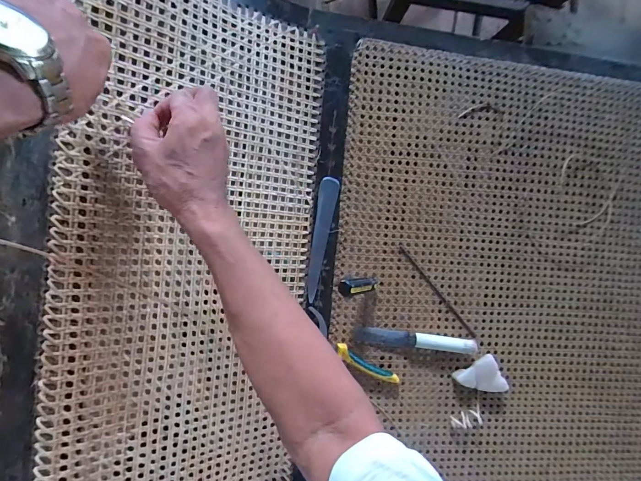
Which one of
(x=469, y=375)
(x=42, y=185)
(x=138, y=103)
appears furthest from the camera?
(x=469, y=375)

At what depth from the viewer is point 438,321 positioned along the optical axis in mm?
536

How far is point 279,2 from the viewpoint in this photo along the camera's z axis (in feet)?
1.57

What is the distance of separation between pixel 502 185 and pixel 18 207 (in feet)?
2.05

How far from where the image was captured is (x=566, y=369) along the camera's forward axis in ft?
1.82

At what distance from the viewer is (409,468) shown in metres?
0.26

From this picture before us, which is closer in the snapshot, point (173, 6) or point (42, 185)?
point (42, 185)

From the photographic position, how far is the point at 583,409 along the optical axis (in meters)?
0.57

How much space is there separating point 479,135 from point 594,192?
224 millimetres

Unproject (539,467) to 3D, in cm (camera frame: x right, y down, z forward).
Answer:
(35.8, 37.0, 55.7)

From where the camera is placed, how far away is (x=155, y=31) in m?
0.38

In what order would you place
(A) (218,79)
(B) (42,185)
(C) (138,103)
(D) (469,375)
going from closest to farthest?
(B) (42,185)
(C) (138,103)
(A) (218,79)
(D) (469,375)

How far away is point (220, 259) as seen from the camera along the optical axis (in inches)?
11.83

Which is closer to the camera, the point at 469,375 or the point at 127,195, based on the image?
the point at 127,195

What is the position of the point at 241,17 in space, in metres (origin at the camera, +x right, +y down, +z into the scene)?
(-0.104, -0.295, 0.450)

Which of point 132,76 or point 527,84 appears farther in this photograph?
point 527,84

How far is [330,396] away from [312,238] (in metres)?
0.26

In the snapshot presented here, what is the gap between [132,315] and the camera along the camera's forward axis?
1.251ft

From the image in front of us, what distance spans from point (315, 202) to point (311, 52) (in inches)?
8.60

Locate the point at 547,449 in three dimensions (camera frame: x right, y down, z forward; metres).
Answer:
(0.371, 0.341, 0.557)

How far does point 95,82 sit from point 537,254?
613mm

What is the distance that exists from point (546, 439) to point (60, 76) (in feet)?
2.51

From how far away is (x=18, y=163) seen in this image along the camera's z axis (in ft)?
1.08
